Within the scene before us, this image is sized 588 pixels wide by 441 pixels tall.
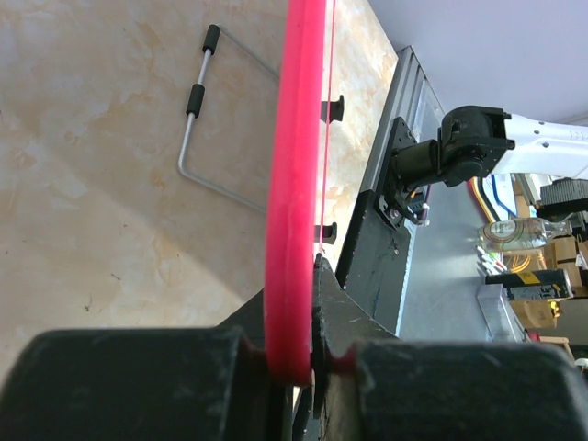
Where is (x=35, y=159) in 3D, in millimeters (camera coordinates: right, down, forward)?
(-150, -35, 202)

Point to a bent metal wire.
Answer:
(197,119)

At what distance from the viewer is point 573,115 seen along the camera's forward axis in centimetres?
76.9

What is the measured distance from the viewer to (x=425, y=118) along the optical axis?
709mm

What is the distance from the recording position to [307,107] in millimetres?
61

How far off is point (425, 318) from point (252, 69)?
41.8 centimetres

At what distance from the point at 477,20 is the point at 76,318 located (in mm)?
751

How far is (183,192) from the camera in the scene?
27.0 centimetres

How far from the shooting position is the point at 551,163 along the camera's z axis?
43.4 centimetres

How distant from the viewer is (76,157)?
0.719 ft

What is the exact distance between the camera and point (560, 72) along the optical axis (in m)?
0.692

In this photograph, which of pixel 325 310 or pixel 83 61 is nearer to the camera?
pixel 325 310

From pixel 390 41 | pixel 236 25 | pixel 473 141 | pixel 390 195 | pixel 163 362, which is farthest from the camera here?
pixel 390 41

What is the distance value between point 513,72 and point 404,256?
0.491 metres

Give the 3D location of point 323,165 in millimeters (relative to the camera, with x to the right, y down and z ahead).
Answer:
(28, -62, 401)

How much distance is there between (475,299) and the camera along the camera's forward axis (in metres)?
0.723

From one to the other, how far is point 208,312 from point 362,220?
23.7 cm

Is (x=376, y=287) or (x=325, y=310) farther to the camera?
(x=376, y=287)
